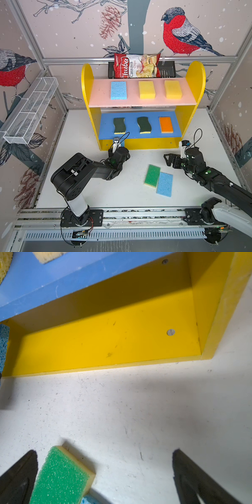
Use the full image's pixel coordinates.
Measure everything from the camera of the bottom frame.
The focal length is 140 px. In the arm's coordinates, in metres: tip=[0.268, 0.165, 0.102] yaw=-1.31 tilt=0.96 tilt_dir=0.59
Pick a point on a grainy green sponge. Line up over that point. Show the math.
Grainy green sponge: at (61, 475)
Where the gripper would land: (136, 449)
Gap right in the picture ≈ -0.095 m
Gap up in the picture ≈ -0.027 m
Picture right, in the arm's axes = (cos(yaw), sin(yaw)) = (cos(-1.31), sin(-1.31)) = (0.258, -0.966)
Picture up, in the arm's axes = (-sin(yaw), cos(yaw)) = (0.966, 0.258)
Move = gap right · picture right + gap up · picture up = -0.095 · (0.258, -0.966) + (-0.027) · (0.966, 0.258) = (-0.051, 0.085) m
Goal = tip + move = (0.268, 0.165) + (-0.051, 0.085) = (0.217, 0.250) m
Distance to move = √((-0.051)² + 0.085²) = 0.099 m
Lined up already (within 0.02 m)? 0.099 ≥ 0.02, so no
